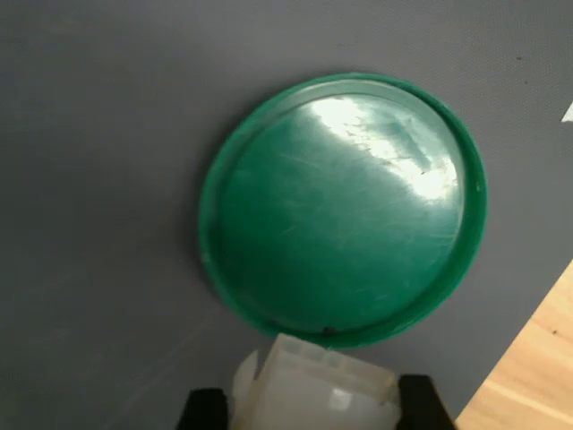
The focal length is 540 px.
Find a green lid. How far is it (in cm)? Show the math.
Position in the image: (345, 202)
Edge pixels: (200, 210), (485, 210)
Apparent size = 485 - 200 = 285 px
Real size: about 8.9 cm
Depth = focal length * real size / apparent size = 540 * 8.9 / 285 = 16.9 cm
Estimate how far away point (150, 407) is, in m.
0.19
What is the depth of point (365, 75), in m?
0.16
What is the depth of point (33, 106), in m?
0.16
